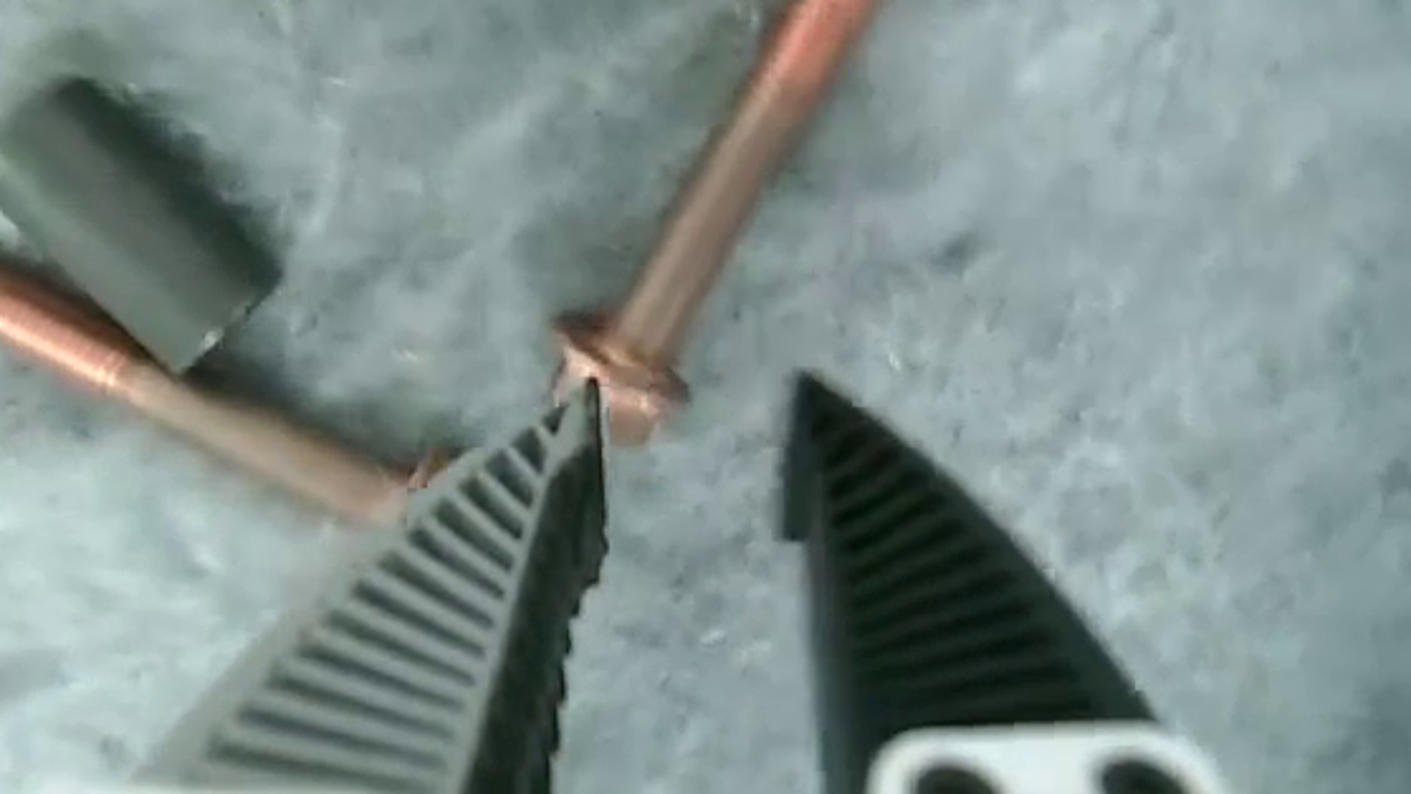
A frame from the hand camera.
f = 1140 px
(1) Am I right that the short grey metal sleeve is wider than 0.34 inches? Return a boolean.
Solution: True
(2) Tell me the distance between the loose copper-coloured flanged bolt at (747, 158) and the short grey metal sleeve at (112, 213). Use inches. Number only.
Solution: 3.0
